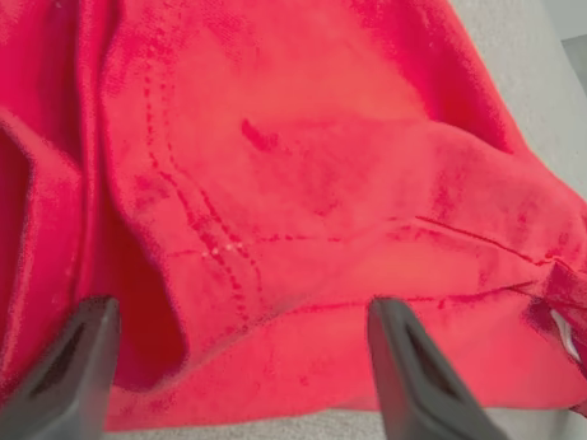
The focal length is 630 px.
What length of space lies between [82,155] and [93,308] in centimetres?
2.3

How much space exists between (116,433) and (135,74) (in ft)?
0.225

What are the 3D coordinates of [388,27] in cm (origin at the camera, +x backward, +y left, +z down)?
(-18.0, -2.6, -5.2)

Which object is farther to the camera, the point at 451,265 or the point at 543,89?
the point at 543,89

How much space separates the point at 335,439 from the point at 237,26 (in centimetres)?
12.0

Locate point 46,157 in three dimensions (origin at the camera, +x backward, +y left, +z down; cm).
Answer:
(-8.7, 3.5, -0.9)

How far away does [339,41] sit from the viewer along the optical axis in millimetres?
164

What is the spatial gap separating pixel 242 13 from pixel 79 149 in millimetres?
54

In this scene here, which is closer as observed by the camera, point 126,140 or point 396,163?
point 126,140

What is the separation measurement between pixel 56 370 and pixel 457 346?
16.9 cm

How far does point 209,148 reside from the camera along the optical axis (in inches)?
4.57

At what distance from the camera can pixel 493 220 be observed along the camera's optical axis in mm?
214

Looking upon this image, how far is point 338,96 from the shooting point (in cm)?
16.0

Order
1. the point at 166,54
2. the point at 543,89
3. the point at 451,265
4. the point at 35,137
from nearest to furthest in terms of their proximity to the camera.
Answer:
the point at 35,137, the point at 166,54, the point at 451,265, the point at 543,89

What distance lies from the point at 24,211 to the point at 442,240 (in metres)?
0.141

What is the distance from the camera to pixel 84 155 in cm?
9.2

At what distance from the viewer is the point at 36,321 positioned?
3.39 inches

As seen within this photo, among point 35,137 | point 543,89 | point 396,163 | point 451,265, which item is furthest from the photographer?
point 543,89

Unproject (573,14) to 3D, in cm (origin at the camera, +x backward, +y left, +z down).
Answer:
(-94.5, -39.0, -28.6)

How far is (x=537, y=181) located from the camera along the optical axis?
9.00 inches

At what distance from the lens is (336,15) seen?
163 mm

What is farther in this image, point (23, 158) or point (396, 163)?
point (396, 163)

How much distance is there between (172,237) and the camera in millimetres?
95
